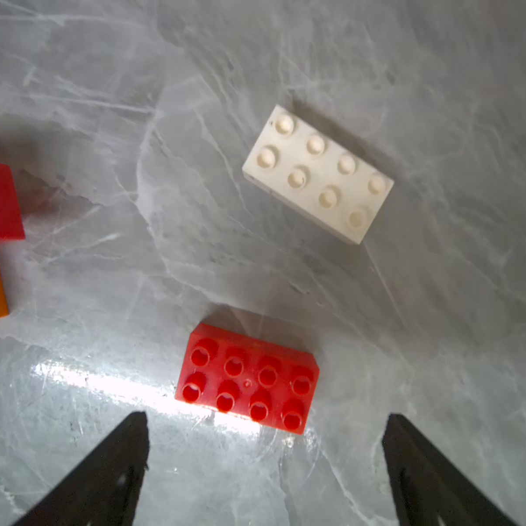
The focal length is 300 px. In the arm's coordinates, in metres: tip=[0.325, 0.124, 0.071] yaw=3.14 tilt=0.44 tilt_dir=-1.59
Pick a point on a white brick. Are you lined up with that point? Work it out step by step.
White brick: at (318, 175)
Spot straight below the gripper: (268, 376)
Offset right in the image ≈ 0.022 m
Offset up in the image ≈ 0.087 m
Image right, in the arm's axes = (cos(yaw), sin(yaw)) = (cos(3.14), sin(3.14)) = (-1.000, 0.002)
Image up, in the arm's axes = (-sin(yaw), cos(yaw)) = (-0.002, -1.000)
Move = offset right * image right + offset up * image up = 0.022 * (-1.000, 0.002) + 0.087 * (-0.002, -1.000) = (-0.022, -0.087) m
Goal = tip + move = (0.325, 0.124) + (-0.022, -0.087) = (0.303, 0.037) m
Distance to move = sqrt((-0.022)^2 + (-0.087)^2) = 0.090 m
Lined up (within 0.02 m)? 0.090 >= 0.02, so no
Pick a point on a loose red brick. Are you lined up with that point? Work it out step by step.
Loose red brick: at (248, 378)
Spot straight below the gripper: (268, 376)
Offset right in the image ≈ -0.009 m
Offset up in the image ≈ -0.002 m
Image right, in the arm's axes = (cos(yaw), sin(yaw)) = (cos(3.14), sin(3.14)) = (-1.000, 0.002)
Image up, in the arm's axes = (-sin(yaw), cos(yaw)) = (-0.002, -1.000)
Move = offset right * image right + offset up * image up = -0.009 * (-1.000, 0.002) + (-0.002) * (-0.002, -1.000) = (0.009, 0.002) m
Goal = tip + move = (0.325, 0.124) + (0.009, 0.002) = (0.334, 0.126) m
Distance to move = sqrt(0.009^2 + 0.002^2) = 0.009 m
Lined up (within 0.02 m)? 0.009 < 0.02, so yes
